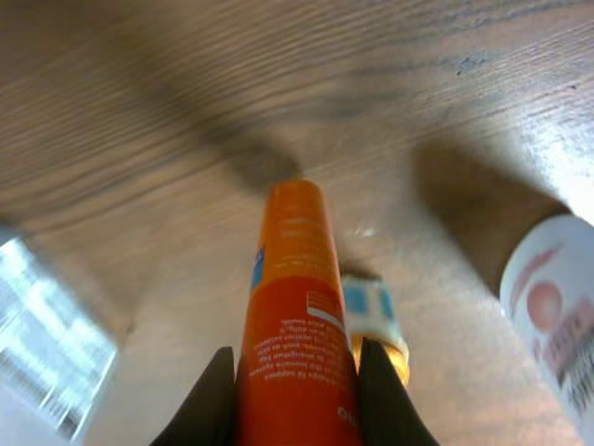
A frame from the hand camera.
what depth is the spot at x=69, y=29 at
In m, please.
Around 0.156m.
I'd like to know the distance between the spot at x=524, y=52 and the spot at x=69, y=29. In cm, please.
Close to 18.0cm.
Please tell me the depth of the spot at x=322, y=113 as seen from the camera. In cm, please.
Maybe 17.3cm.
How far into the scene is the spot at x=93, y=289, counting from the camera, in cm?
22.7cm or so.
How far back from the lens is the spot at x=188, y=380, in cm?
Roughly 26.8cm from the viewpoint.
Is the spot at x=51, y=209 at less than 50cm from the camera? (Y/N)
Y
